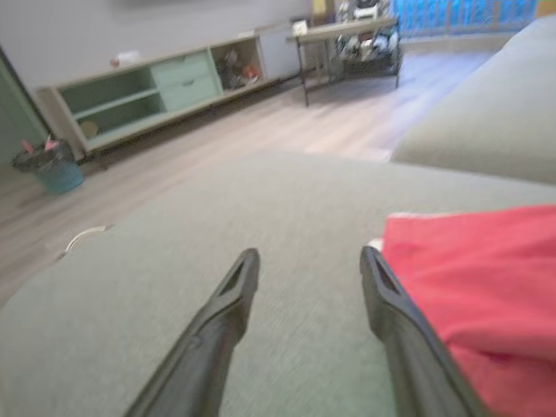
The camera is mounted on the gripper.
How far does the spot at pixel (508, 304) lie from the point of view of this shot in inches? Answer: From the viewpoint of this photo, the spot at pixel (508, 304) is 4.5 inches away.
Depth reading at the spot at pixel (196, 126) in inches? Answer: The estimated depth of the spot at pixel (196, 126) from the camera is 94.1 inches.
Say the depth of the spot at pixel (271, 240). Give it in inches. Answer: In camera coordinates, the spot at pixel (271, 240) has a depth of 11.5 inches.
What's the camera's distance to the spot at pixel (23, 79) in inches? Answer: The distance from the camera to the spot at pixel (23, 79) is 71.2 inches.
